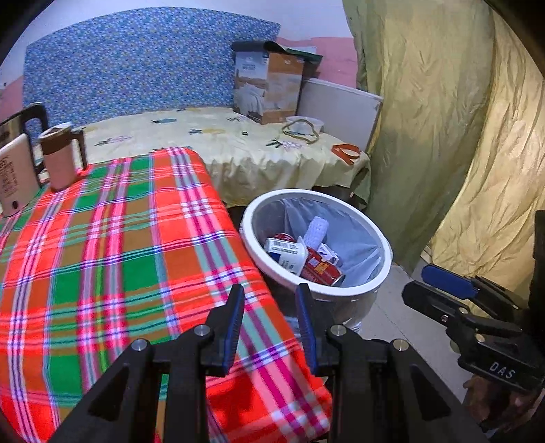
- further back: the red can @ (321,268) or the plaid-covered table @ (116,246): The red can.
- depth reading for the white carton @ (285,250): 13.2 inches.
- the yellow sheet @ (237,146) range from camera: 30.3 inches.
- the cardboard box @ (268,87) z-depth: 44.0 inches.
- the white trash bin @ (382,274) z distance from camera: 10.4 inches.
- lens-to-pixel (284,342) distance: 6.9 inches.
- camera-to-pixel (367,154) distance: 42.6 inches.
- pixel (360,148) camera depth: 43.0 inches.
